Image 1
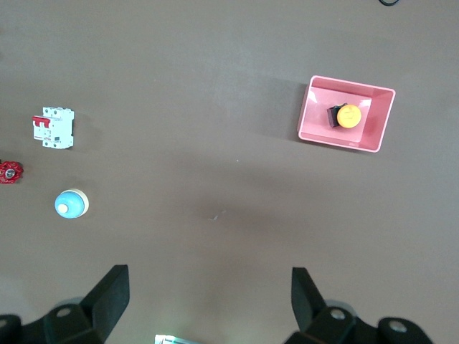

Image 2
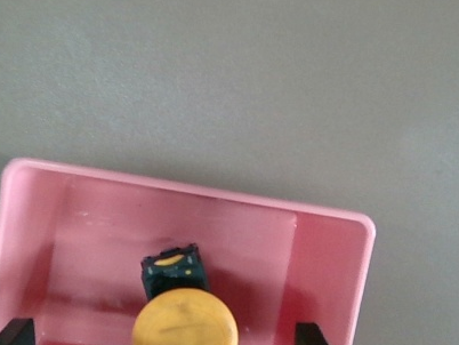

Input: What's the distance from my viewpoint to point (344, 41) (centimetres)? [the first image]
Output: About 51.5cm
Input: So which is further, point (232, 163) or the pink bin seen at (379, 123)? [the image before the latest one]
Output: Point (232, 163)
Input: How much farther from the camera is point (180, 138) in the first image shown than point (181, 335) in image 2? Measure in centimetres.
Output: 41.3cm
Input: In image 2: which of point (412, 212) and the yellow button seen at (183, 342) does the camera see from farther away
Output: Point (412, 212)
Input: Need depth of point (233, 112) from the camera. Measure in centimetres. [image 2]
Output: About 23.8cm
